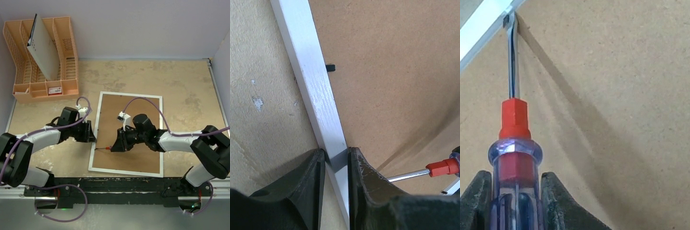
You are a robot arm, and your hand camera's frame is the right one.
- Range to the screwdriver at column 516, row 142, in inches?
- about 5.4 in
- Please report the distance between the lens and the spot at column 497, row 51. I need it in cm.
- about 20.4 cm
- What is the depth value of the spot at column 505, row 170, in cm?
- about 13.2 cm
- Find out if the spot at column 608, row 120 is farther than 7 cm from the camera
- yep
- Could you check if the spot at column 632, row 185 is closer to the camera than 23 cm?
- yep
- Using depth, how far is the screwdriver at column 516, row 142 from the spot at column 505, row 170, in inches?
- about 0.4 in
